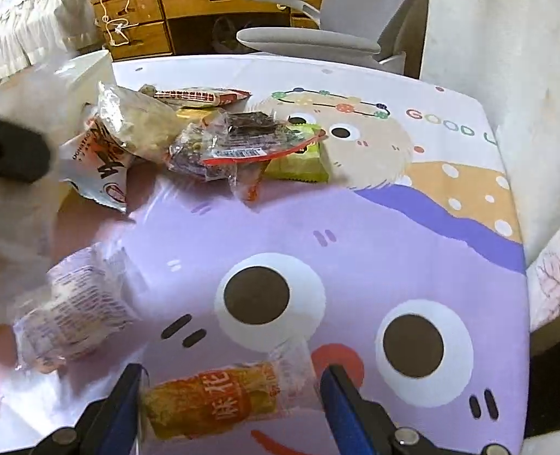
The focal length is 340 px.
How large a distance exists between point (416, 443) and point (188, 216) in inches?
8.51

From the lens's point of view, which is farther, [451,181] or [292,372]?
[451,181]

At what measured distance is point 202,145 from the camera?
245 millimetres

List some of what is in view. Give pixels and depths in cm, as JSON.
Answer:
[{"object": "orange twist-snack packet", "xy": [217, 403], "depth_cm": 9.7}]

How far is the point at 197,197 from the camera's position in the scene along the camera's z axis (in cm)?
25.7

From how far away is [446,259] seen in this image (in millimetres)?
216

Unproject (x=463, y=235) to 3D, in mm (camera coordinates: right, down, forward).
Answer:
(141, 1, 229)

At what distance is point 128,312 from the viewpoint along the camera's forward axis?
0.169 m

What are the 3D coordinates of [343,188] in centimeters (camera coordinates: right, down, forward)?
(5.0, -3.1, 26.0)

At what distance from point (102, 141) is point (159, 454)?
23.1 centimetres

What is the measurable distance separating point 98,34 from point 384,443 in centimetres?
172.5

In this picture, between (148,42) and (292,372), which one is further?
(148,42)

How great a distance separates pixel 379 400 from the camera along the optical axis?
0.516ft

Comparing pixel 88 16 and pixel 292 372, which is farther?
pixel 88 16

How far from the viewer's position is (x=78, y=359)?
0.561 feet

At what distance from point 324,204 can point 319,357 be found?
11.6 centimetres

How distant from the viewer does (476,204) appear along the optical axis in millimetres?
251

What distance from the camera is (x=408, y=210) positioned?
0.803ft
